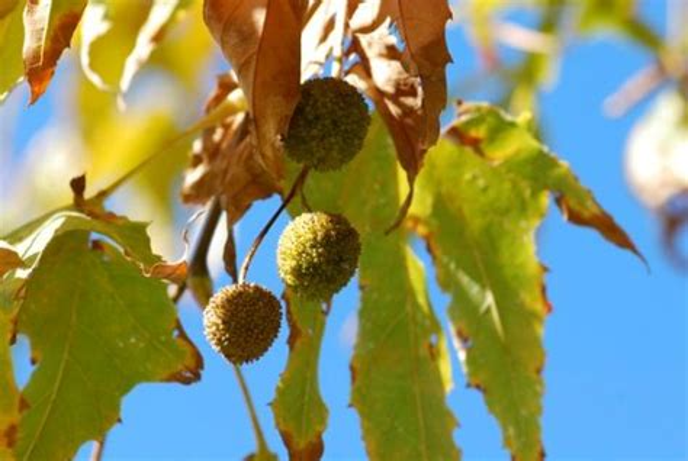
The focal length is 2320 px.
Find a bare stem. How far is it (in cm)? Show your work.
Pixel: (272, 222)
Opposite edges: (240, 281), (306, 167)
Size in the image = √((306 − 240)² + (281 − 167)²) = 132 px
Actual size ≈ 3.9 cm
Depth = focal length × actual size ÷ size in the image = 2320 × 3.9 ÷ 132 = 68.5 cm
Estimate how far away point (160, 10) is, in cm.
74.6
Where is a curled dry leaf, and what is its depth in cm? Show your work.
Pixel: (392, 100)
Opposite edges: (373, 31), (405, 215)
Size in the image = √((405 − 373)² + (215 − 31)²) = 187 px
Actual size ≈ 5.4 cm
Depth = focal length × actual size ÷ size in the image = 2320 × 5.4 ÷ 187 = 67.0 cm
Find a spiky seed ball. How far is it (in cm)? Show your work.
Pixel: (327, 125)
Opposite edges: (311, 167), (343, 80)
Size in the image = √((343 − 311)² + (167 − 80)²) = 93 px
Actual size ≈ 2.6 cm
Depth = focal length × actual size ÷ size in the image = 2320 × 2.6 ÷ 93 = 64.9 cm
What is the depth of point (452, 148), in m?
0.776
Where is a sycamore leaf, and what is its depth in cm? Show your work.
Pixel: (534, 167)
Opposite edges: (462, 109), (643, 258)
Size in the image = √((643 − 462)² + (258 − 109)²) = 234 px
Actual size ≈ 7.7 cm
Depth = focal length × actual size ÷ size in the image = 2320 × 7.7 ÷ 234 = 76.3 cm
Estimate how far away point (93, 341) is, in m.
0.686
